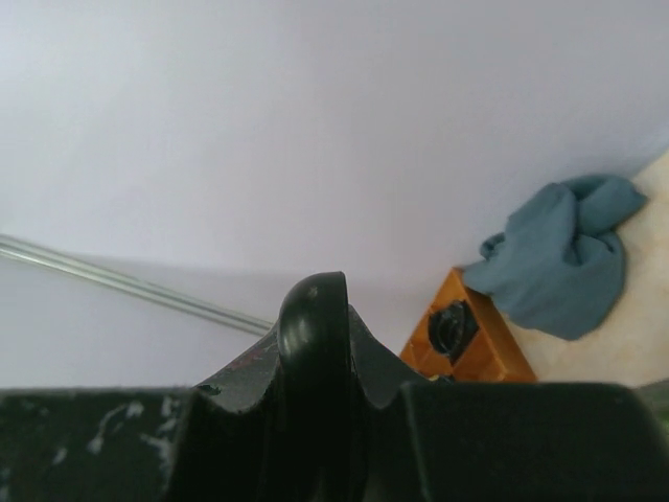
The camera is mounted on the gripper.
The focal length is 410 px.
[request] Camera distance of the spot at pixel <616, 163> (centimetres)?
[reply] 50.0 centimetres
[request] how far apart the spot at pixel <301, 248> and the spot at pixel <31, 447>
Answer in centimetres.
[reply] 73.0 centimetres
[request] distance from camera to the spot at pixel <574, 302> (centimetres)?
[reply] 44.2 centimetres
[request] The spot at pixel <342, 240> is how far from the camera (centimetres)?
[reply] 72.1 centimetres
